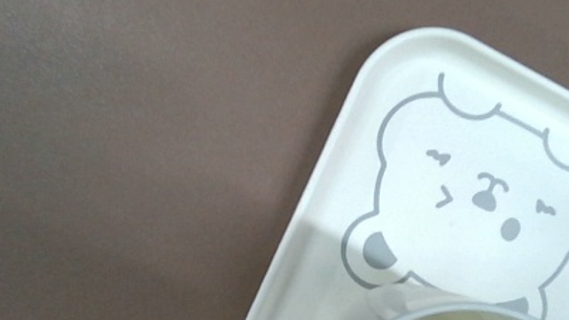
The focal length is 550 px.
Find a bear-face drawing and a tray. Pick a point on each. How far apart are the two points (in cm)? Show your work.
Bear-face drawing: at (478, 215), depth: about 22.5 cm
Tray: at (470, 178), depth: about 22.3 cm
Offset in the image plane: about 1.5 cm
Depth offset = 22.5 - 22.3 = 0.2 cm
Distance = sqrt(offset in the image plane^2 + depth offset^2) = sqrt(1.5^2 + 0.2^2) = 1.5 cm
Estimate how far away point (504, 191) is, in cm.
22.6
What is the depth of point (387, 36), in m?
0.218
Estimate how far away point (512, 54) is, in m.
0.225
